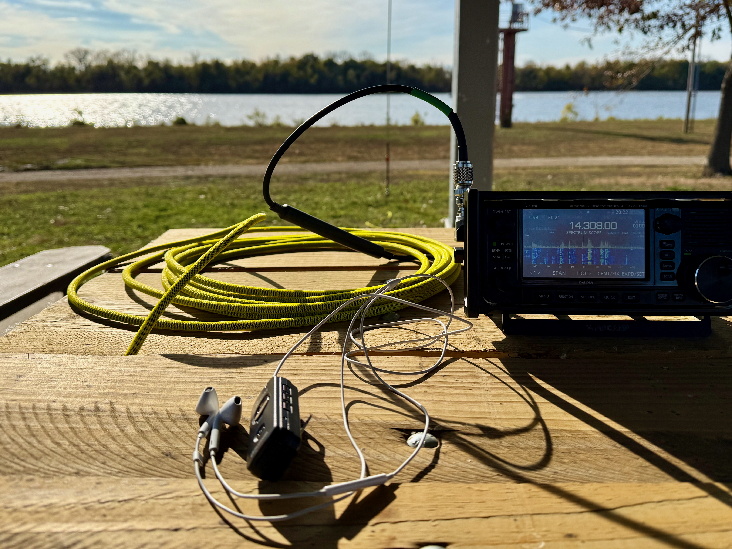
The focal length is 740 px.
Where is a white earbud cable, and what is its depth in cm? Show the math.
Location: (377, 373)
Endpoints: (244, 519), (449, 286)
Apparent size = √((449 - 244)² + (519 - 286)²) = 310 px
Actual size ≈ 22.1 cm
Distance from the camera = focal length × actual size / apparent size = 740 × 22.1 / 310 = 52.8 cm
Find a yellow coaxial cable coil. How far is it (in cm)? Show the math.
Location: (245, 295)
Endpoints: (68, 295), (460, 268)
Apparent size = √((460 - 68)² + (295 - 268)²) = 393 px
Actual size ≈ 34.2 cm
Distance from the camera = focal length × actual size / apparent size = 740 × 34.2 / 393 = 64.4 cm
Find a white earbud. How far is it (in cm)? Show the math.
Location: (217, 415)
Endpoints: (211, 453), (215, 390)
Apparent size = √((215 - 211)² + (453 - 390)²) = 63 px
Actual size ≈ 3.7 cm
Distance from the camera = focal length × actual size / apparent size = 740 × 3.7 / 63 = 43.5 cm
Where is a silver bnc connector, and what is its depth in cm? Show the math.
Location: (461, 191)
Endpoints: (458, 240), (463, 160)
Apparent size = √((463 - 458)² + (240 - 160)²) = 80 px
Actual size ≈ 6.5 cm
Distance from the camera = focal length × actual size / apparent size = 740 × 6.5 / 80 = 60.1 cm
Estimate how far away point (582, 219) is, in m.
0.517
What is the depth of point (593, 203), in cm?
51.9
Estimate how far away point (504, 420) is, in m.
0.441
